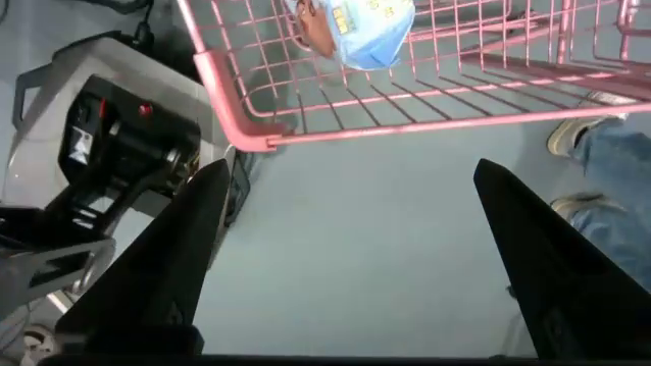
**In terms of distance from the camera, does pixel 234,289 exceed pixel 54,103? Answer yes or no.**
Yes.

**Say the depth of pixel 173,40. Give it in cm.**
91.1cm.

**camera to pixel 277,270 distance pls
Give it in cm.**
126.6cm.

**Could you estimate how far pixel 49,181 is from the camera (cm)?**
86.9cm.

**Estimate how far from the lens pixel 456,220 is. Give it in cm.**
112.9cm.

